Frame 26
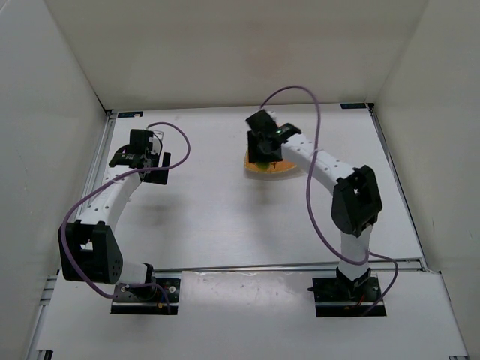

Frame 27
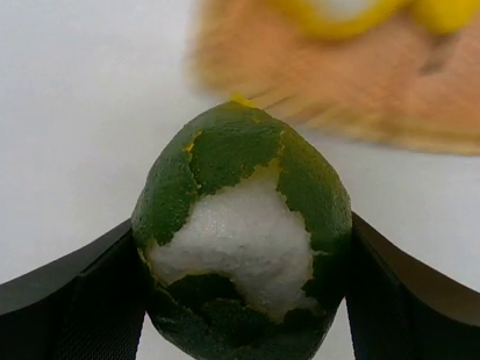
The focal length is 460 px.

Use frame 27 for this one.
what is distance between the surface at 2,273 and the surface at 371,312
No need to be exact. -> Just about 10 inches.
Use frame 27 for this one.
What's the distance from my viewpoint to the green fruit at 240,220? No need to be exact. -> Approximately 4 inches.
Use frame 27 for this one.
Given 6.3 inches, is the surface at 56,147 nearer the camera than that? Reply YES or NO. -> NO.
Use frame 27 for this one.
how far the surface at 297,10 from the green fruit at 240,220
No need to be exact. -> It comes to 5 inches.
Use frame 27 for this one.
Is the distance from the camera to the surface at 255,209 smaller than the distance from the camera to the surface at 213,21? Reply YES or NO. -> YES.
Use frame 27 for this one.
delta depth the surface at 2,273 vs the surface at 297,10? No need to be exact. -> It's 4 inches deeper.
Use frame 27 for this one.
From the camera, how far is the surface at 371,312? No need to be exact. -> The surface at 371,312 sits about 4 inches away.
